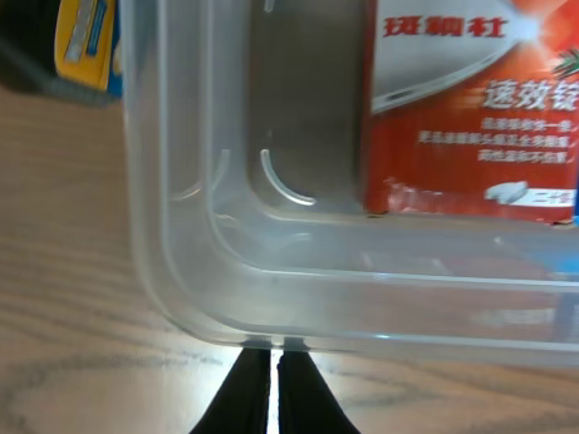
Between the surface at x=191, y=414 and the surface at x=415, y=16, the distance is 7.6 inches.
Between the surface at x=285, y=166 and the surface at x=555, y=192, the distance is 3.9 inches.
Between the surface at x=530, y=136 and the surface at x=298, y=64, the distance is 3.5 inches.
